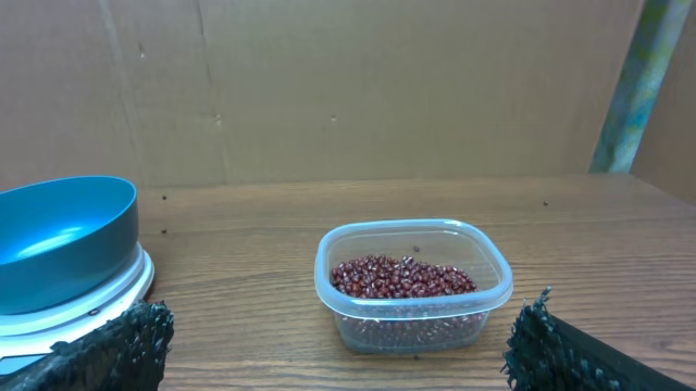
I wonder which is closer to the gripper fingertips, the scale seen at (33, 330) or the bowl seen at (69, 217).
The scale.
